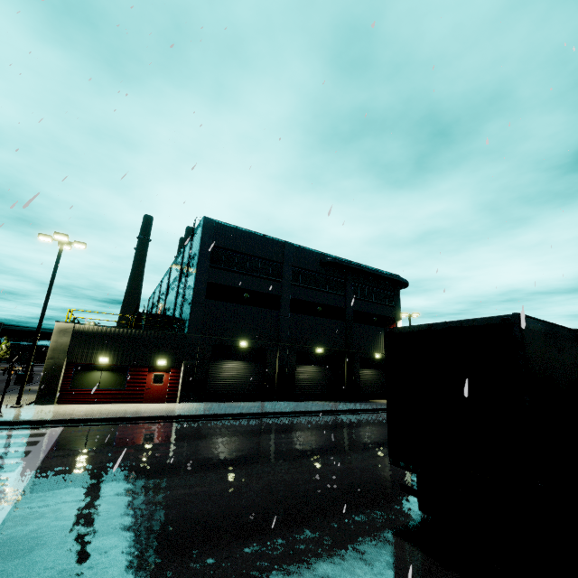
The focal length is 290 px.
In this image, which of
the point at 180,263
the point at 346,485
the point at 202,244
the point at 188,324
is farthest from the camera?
the point at 180,263

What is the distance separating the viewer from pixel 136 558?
4.59 meters

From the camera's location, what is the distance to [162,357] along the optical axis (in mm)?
20969

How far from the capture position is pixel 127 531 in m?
5.31

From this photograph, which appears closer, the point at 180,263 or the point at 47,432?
the point at 47,432

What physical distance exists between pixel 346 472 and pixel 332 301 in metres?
22.1

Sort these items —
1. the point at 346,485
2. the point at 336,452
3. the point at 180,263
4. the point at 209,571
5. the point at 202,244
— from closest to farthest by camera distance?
1. the point at 209,571
2. the point at 346,485
3. the point at 336,452
4. the point at 202,244
5. the point at 180,263

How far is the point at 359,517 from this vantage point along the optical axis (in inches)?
247

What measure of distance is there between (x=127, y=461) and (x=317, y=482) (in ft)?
19.4

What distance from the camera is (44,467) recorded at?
818cm

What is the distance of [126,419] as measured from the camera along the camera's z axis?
47.8 ft

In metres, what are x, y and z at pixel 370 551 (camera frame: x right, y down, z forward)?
(1.44, 4.62, 5.09)

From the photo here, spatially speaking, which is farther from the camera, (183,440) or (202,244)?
(202,244)

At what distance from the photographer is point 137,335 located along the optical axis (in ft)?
67.1

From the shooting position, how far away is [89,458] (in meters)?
9.11

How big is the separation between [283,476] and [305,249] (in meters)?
23.7

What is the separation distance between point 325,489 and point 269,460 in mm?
2762

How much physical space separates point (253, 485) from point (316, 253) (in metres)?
25.0

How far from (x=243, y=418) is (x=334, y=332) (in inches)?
587

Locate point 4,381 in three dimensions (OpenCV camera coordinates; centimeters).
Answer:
(-3306, 1074, 3353)

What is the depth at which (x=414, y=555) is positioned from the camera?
502cm

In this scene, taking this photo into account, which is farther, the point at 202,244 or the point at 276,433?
the point at 202,244

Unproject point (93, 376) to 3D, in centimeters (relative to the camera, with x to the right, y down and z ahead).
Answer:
(-1270, 566, 1877)
